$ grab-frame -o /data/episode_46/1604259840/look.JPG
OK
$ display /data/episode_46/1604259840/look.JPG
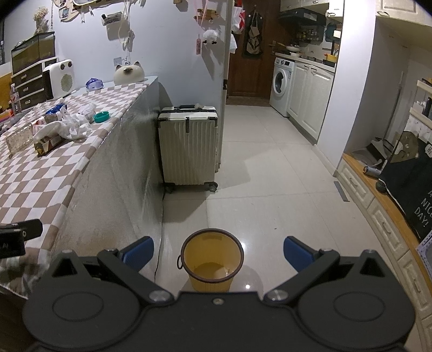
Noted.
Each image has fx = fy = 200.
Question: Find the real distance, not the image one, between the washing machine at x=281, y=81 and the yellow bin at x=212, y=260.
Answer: 264.8 centimeters

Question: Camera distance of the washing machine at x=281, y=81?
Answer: 255.1 centimeters

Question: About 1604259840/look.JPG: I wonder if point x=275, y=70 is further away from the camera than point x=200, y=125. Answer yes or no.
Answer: yes

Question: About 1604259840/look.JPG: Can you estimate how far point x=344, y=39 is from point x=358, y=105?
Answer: 64.6 centimeters

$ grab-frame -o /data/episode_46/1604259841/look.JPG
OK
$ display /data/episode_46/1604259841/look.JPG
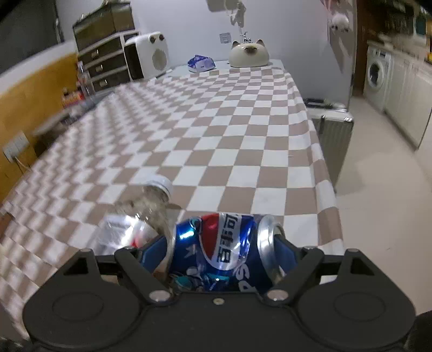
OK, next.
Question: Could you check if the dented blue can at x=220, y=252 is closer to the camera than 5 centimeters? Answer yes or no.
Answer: no

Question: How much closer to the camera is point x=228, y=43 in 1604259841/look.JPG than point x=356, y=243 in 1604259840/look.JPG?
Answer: 26.7 centimeters

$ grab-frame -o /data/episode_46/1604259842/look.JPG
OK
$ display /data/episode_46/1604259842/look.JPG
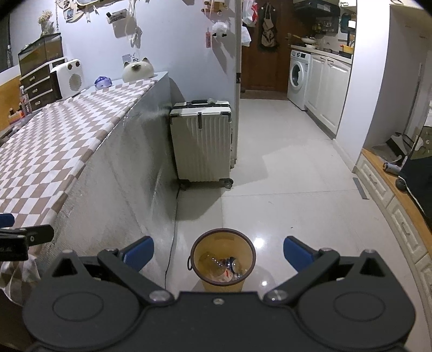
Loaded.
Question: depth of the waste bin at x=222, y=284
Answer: 63.5 centimeters

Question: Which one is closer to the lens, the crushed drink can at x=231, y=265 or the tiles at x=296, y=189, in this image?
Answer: the crushed drink can

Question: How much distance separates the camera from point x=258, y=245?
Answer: 103.8 centimeters

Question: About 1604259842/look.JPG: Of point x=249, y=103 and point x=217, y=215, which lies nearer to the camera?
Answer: point x=217, y=215

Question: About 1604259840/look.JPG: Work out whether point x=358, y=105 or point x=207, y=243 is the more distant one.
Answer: point x=358, y=105

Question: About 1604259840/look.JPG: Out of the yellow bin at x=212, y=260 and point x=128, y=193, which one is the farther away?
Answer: the yellow bin at x=212, y=260

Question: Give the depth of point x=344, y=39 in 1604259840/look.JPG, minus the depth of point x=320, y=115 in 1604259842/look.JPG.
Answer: -87.5 centimeters

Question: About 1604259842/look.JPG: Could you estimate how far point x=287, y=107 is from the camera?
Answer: 256.6 centimeters

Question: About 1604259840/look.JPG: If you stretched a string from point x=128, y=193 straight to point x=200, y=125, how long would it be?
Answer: 63.5 centimeters

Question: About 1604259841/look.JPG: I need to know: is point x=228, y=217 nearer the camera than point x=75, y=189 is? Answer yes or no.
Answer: yes

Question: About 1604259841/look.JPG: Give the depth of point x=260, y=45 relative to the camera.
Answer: 66.8 centimeters

